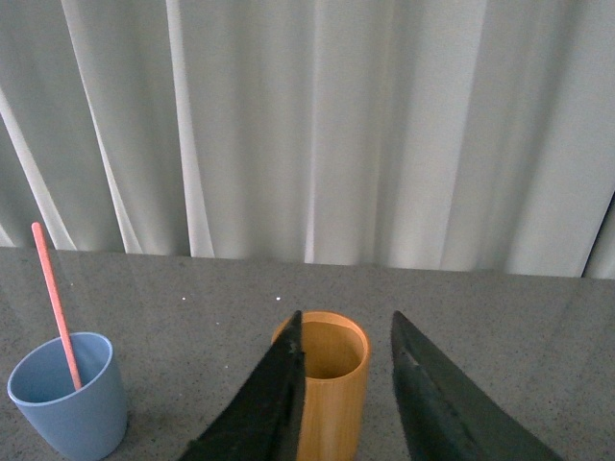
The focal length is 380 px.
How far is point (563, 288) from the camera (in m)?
0.591
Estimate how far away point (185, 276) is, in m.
0.620
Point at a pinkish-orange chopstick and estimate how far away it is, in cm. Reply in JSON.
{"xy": [36, 230], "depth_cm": 33.5}
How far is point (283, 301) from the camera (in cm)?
56.3
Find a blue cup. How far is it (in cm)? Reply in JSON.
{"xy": [82, 423], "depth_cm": 31.3}
